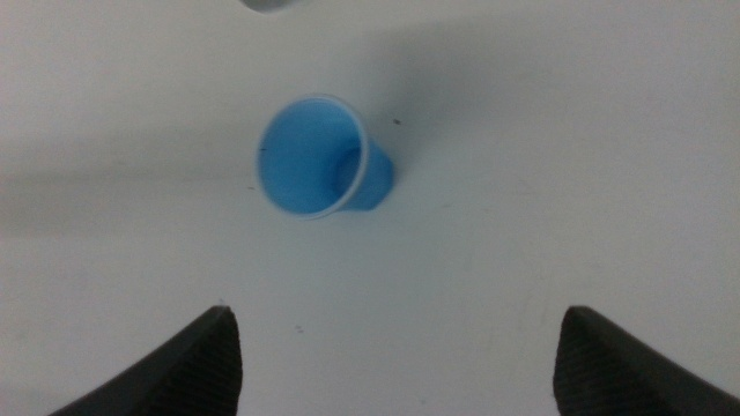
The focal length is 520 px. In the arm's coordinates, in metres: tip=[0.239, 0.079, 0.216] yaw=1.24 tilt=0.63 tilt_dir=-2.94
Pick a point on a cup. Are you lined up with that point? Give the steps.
Cup: pixel (315, 158)
Spot straight below the gripper: (505, 324)
Gap right in the picture ≈ -0.114 m
Gap up in the picture ≈ 0.108 m
Picture right, in the arm's axes = (cos(yaw), sin(yaw)) = (cos(1.24), sin(1.24)) = (0.325, 0.946)
Picture up, in the arm's axes = (-sin(yaw), cos(yaw)) = (-0.946, 0.325)
Move = gap right × picture right + gap up × picture up = -0.114 × (0.325, 0.946) + 0.108 × (-0.946, 0.325) = (-0.139, -0.073) m
New position = tip + move = (0.239, 0.079) + (-0.139, -0.073) = (0.100, 0.006) m
Length of the move = √((-0.139)² + (-0.073)²) = 0.157 m
Lined up (within 0.02 m)? 0.157 ≥ 0.02, so no
